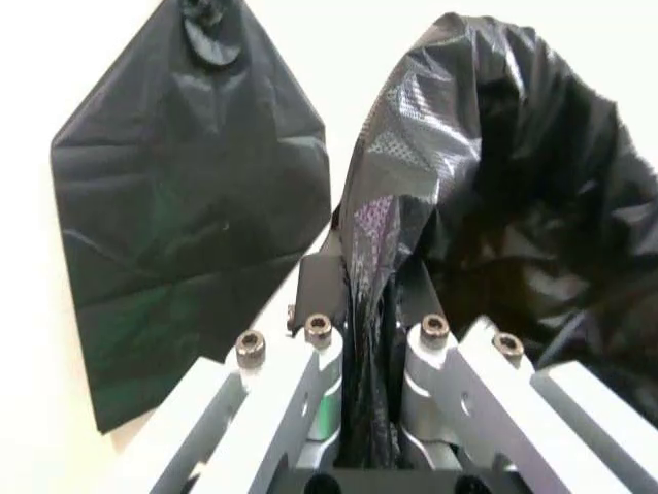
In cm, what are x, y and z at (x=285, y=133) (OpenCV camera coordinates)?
(-5.5, -10.6, 41.8)

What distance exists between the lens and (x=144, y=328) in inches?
14.80

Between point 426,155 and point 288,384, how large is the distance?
0.233 feet

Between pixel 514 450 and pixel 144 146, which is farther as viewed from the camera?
pixel 144 146

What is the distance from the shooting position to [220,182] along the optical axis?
38.6cm

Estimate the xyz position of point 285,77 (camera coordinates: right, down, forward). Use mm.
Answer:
(-53, -154, 405)

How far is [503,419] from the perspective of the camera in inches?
2.40

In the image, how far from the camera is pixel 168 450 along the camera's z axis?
6.0 centimetres

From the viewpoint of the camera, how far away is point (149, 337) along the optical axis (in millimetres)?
380

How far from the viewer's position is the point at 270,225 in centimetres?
43.2

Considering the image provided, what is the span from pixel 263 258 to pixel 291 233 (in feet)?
0.147

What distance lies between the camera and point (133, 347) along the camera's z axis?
373 mm

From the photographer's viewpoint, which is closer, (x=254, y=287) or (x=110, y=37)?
(x=110, y=37)

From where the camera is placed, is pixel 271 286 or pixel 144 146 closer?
pixel 144 146

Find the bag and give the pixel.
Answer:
[515,206]

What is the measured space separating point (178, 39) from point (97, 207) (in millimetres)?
150

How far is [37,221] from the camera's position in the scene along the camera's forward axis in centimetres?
32.6
